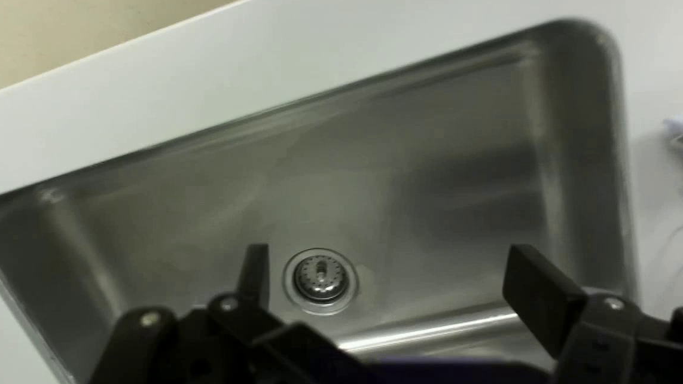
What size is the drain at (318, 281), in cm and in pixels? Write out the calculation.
Physical size ≈ 11.2 cm
Edge pixels: (284, 281), (357, 281)
Size in the image = 357 - 284 = 73 px
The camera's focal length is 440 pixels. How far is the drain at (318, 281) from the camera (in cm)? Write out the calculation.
Depth = focal length × physical size / size in the image = 440 × 11.2 / 73 = 67.5 cm
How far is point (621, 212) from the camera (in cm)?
46.4
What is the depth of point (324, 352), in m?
0.09
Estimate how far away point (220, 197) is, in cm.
63.9
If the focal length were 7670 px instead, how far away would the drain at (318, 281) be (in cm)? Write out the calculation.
Depth = focal length × physical size / size in the image = 7670 × 11.2 / 73 = 1176.8 cm
